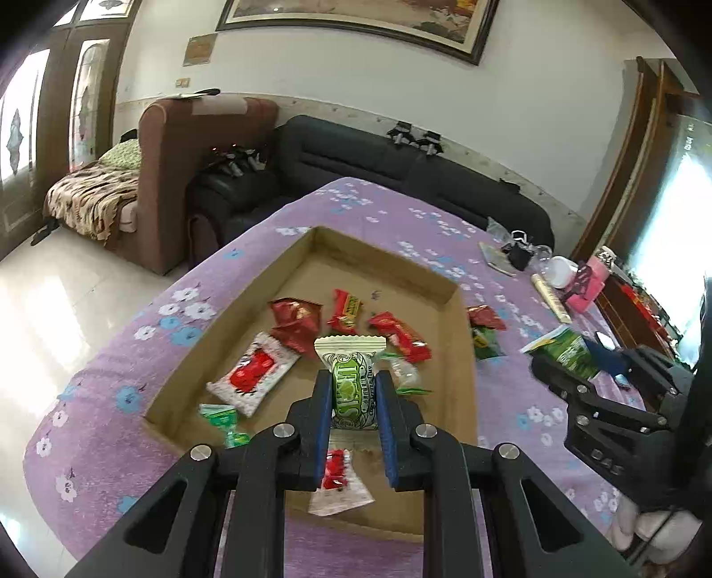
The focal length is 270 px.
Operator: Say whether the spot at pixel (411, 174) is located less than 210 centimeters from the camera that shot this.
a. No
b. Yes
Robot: b
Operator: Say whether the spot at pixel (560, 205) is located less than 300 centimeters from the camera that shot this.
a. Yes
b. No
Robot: a
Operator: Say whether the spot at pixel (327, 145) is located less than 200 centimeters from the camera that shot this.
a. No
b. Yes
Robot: b
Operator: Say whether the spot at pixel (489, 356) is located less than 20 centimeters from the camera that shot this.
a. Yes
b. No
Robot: b
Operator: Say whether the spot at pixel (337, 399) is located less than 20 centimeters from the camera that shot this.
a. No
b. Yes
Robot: b
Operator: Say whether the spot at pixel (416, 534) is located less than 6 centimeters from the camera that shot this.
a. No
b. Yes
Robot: a
